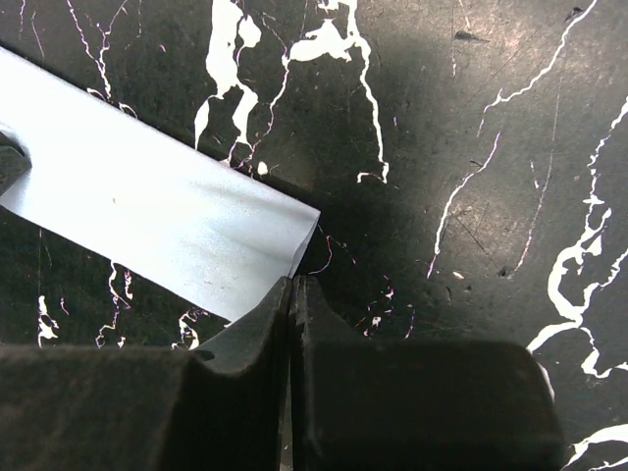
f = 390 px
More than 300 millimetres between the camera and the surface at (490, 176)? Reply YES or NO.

NO

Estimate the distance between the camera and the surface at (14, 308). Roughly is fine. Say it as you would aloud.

one hundred ninety-two millimetres

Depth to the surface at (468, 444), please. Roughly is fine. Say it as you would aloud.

twenty-nine millimetres

